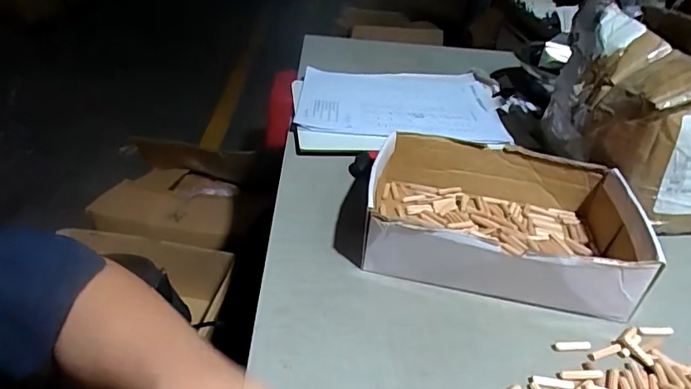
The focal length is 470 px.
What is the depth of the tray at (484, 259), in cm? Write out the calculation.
Edge pixels: (367, 196), (665, 256)
Actual size ≈ 29.3 cm
Apparent size = √((665 - 367)² + (256 - 196)²) = 304 px
Depth = focal length · actual size / apparent size = 470 · 29.3 / 304 = 45.3 cm
